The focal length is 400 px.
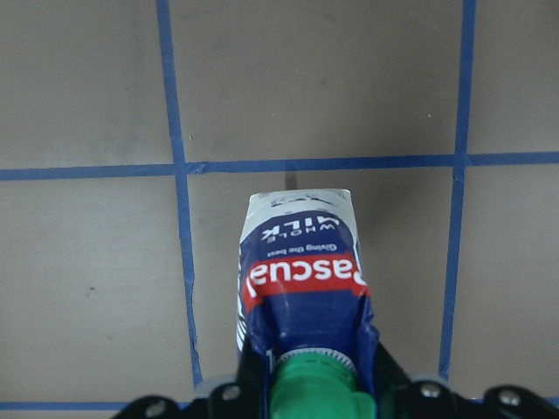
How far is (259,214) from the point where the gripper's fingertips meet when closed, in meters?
0.074

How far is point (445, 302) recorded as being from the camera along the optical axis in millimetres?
370

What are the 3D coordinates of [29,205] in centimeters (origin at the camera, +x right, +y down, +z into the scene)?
(-22.8, -0.1, 35.8)

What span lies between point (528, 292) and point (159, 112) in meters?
0.363

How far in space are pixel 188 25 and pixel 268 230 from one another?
0.720 feet

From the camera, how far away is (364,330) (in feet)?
0.451

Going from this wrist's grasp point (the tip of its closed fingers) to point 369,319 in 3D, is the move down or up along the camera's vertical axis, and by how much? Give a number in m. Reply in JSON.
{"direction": "up", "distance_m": 0.021}

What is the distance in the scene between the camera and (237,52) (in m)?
0.322

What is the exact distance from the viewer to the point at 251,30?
0.318 metres

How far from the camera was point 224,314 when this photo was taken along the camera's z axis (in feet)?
1.245

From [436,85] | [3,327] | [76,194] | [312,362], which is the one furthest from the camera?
[3,327]

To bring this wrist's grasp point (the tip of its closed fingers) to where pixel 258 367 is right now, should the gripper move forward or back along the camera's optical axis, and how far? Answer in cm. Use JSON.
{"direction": "back", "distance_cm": 3.0}

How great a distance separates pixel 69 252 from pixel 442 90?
1.161 ft

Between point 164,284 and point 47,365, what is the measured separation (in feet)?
0.504

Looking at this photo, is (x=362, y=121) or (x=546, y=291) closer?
(x=362, y=121)

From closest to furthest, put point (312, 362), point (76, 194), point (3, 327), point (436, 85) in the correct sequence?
point (312, 362), point (436, 85), point (76, 194), point (3, 327)

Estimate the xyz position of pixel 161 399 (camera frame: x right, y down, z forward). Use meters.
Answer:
(-0.033, 0.051, 0.106)

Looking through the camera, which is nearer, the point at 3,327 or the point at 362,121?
the point at 362,121

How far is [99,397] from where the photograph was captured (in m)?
0.406

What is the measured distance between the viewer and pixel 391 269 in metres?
0.364

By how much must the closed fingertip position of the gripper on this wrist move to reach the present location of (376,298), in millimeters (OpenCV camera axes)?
(73, 25, 212)

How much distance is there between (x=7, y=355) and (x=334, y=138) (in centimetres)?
38.2

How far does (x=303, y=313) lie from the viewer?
0.453 feet

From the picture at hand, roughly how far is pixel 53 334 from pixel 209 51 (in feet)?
1.002

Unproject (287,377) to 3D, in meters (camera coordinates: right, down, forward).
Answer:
(0.001, 0.054, 0.128)

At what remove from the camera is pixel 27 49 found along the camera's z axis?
1.069ft
